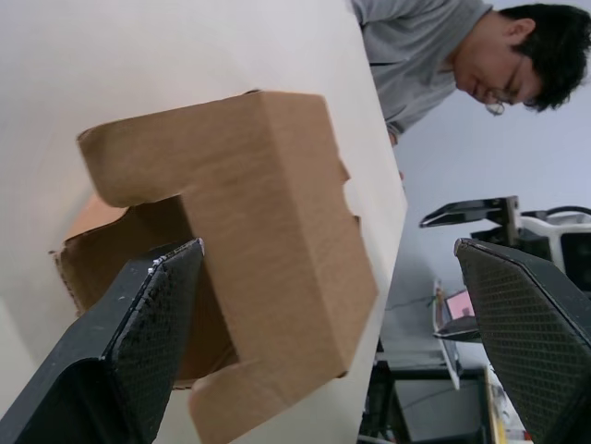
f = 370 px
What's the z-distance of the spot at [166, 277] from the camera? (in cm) I'd say 7.5 cm.
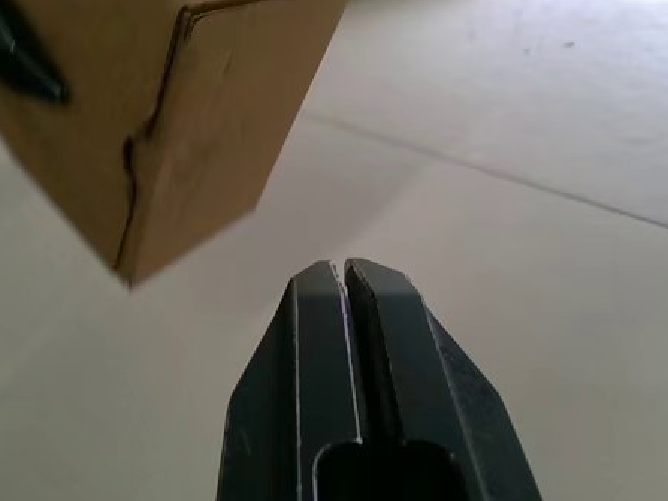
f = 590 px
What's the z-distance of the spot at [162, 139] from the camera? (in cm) I'd say 14.7 cm.
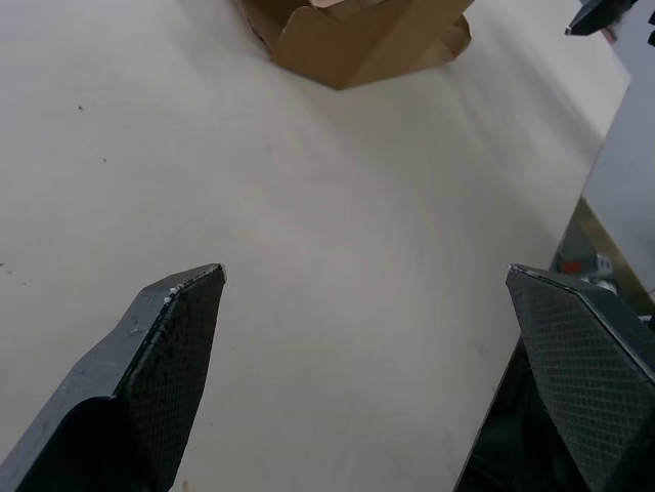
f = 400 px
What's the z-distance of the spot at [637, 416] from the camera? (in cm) I'd say 5.8 cm.
